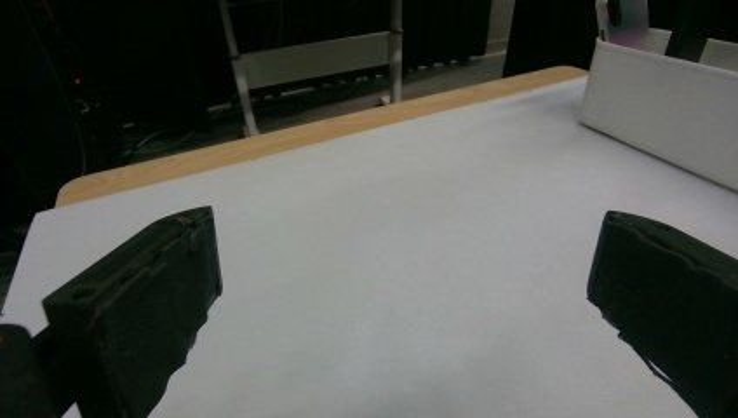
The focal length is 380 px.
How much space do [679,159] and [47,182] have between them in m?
1.509

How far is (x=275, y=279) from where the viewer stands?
27.0cm

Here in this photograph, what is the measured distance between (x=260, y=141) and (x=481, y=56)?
8.569ft

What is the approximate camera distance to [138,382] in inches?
2.47

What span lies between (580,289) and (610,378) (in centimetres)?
6.3

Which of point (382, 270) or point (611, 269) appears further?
point (382, 270)

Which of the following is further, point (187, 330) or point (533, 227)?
point (533, 227)

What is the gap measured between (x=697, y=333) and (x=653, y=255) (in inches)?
0.59

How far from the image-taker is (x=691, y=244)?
7.1cm

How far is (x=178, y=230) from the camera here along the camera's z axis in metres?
0.077

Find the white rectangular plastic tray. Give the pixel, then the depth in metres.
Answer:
[662, 108], 0.361 metres

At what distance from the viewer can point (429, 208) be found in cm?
33.1

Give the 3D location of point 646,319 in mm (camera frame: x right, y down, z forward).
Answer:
(57, 22, 76)

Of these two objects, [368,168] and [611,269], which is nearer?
[611,269]

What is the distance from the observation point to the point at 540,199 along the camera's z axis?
1.102 ft

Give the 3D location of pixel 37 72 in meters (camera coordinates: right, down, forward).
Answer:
(-0.898, -0.372, 1.017)

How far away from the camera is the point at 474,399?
0.199 metres

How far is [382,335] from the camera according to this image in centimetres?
23.2
